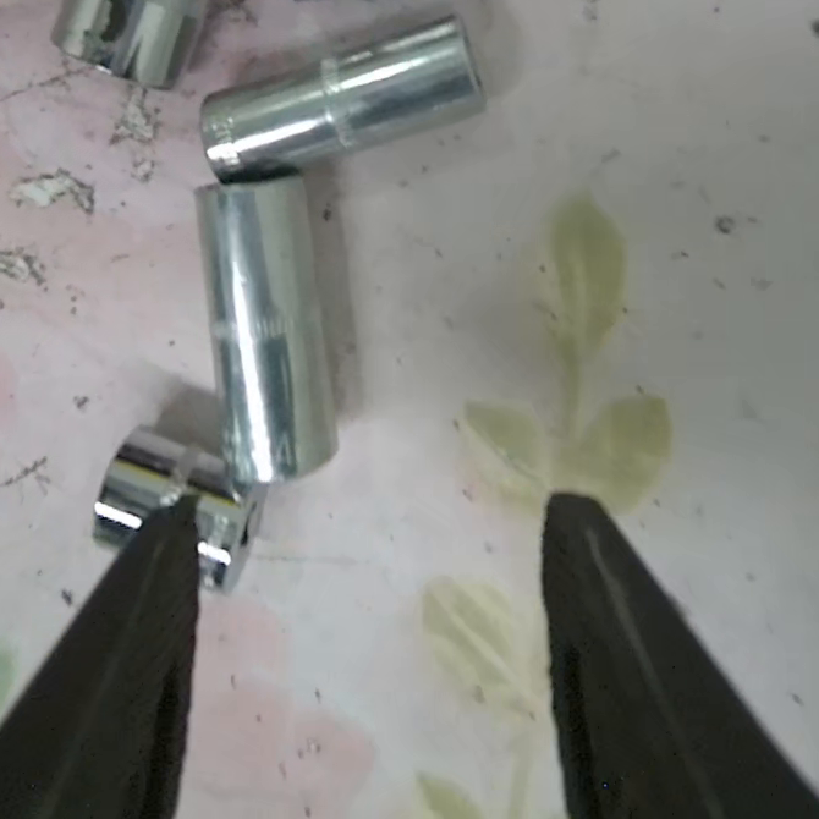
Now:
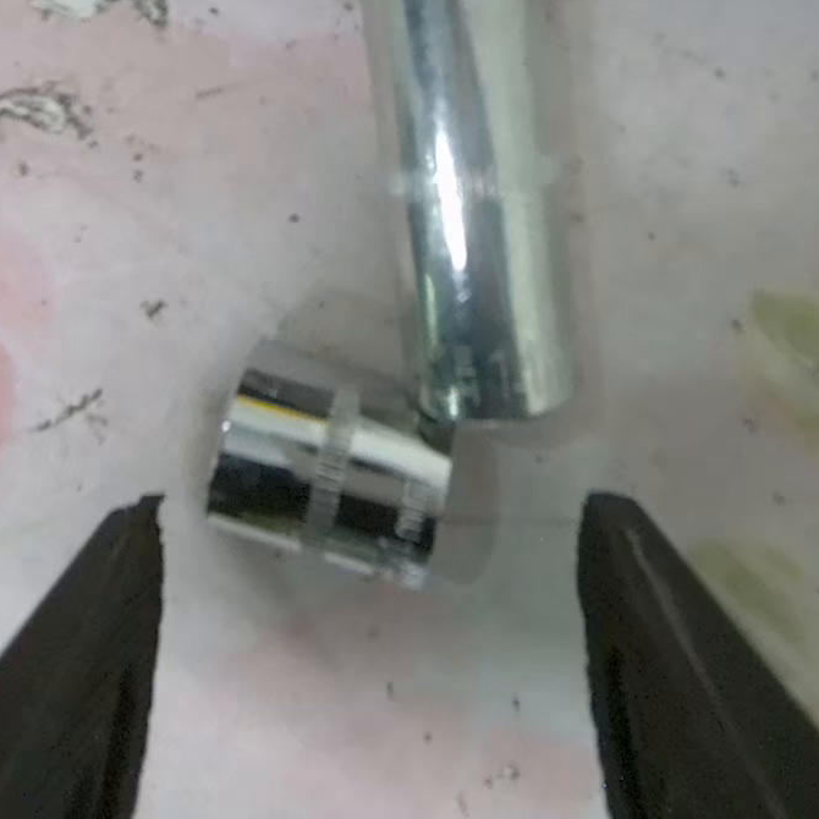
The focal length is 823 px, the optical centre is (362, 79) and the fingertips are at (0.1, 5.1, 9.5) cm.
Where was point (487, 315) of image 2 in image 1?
[273, 413]
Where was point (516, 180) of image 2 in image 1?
[290, 328]
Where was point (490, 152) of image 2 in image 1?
[274, 309]
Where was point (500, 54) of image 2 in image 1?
[277, 249]
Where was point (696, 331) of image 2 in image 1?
[430, 427]
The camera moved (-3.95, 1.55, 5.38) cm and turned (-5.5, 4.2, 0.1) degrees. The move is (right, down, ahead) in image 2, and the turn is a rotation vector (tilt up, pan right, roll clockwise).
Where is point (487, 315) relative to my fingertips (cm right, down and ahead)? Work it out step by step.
Match in image 1: (273, 413)
Lens distortion: small
Corrected for the turn = (273, 413) rotated by (5.5, -4.2, -0.1) degrees = (216, 327)
Shift in x = 216 − 487 = -271 px
Pixels from centre = 216 − 362 = -146 px
Depth = (focal length × move right − pixels from centre × move ahead) / shift = (823 × (-3.95) − (-146) × 5.38) / (-271) = (-3250.85 − (-785.48)) / (-271) = -2465.37 / (-271) = 9.1 cm
Right of the camera ≈ 1.4 cm
Down from the camera ≈ 2.4 cm
Offset = (right, down, depth) − fingertips = (1.4, 2.4, 9.1) − (0.1, 5.1, 9.5) = (1.3, -2.7, -0.4) cm
Between the fingers? no
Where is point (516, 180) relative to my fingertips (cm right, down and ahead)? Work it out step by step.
Match in image 1: (290, 328)
Lens distortion: small
Corrected for the turn = (290, 328) rotated by (5.5, -4.2, -0.1) degrees = (231, 246)
Shift in x = 231 − 516 = -285 px
Pixels from centre = 231 − 362 = -131 px
Depth = (focal length × move right − pixels from centre × move ahead) / shift = (823 × (-3.95) − (-131) × 5.38) / (-285) = (-3250.85 − (-704.78)) / (-285) = -2546.07 / (-285) = 8.9 cm
Right of the camera = (x − centre x) × depth / focal length = (516 − 362) × 8.9 / 823 = 1.7 cm
Down from the camera = (y − centre y) × depth / focal length = (180 − 79) × 8.9 / 823 = 1.1 cm
Offset = (right, down, depth) − fingertips = (1.7, 1.1, 8.9) − (0.1, 5.1, 9.5) = (1.6, -4.0, -0.6) cm
Between the fingers? no
